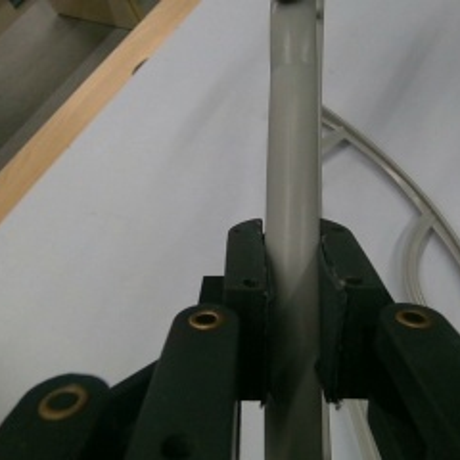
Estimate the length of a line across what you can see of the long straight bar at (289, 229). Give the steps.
Physical size ≈ 1.3 cm
Edge pixels: (267, 230), (319, 229)
Size in pixels = sqrt((319 - 267)^2 + (230 - 229)^2) = 52 px
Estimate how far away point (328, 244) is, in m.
0.10
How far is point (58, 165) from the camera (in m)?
0.44
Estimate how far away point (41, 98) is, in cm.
159.5
